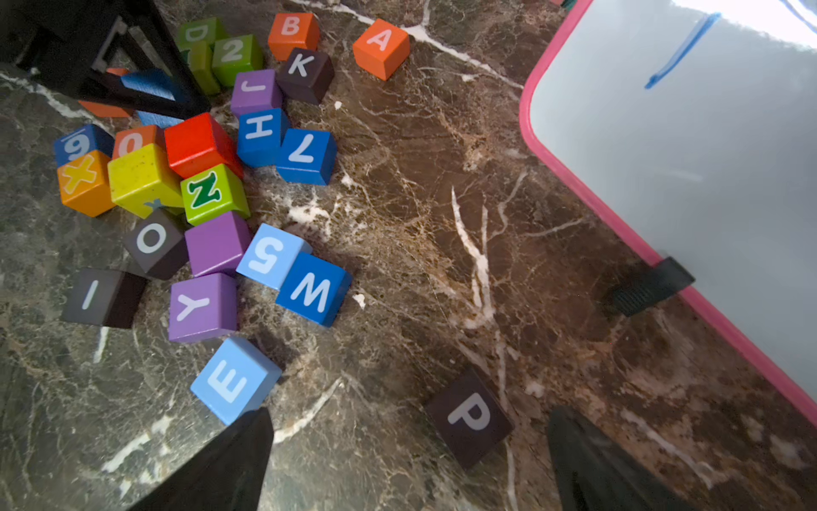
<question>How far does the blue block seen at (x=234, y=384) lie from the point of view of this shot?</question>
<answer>The depth is 5.6 in.</answer>
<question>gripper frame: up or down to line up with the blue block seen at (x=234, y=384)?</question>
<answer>For pointing at the blue block seen at (x=234, y=384), the required vertical shift in the gripper's own frame is down.</answer>
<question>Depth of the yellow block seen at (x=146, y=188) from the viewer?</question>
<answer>The depth is 6.5 in.</answer>
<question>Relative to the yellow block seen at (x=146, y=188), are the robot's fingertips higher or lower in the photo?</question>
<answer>The robot's fingertips are lower in the photo.</answer>
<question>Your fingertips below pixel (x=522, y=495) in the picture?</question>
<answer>No.</answer>
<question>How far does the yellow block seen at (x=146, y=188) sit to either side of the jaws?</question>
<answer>Maybe 5.9 in left.</answer>
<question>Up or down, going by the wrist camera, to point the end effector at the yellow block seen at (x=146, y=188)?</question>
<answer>It has to go up to point at the yellow block seen at (x=146, y=188).</answer>
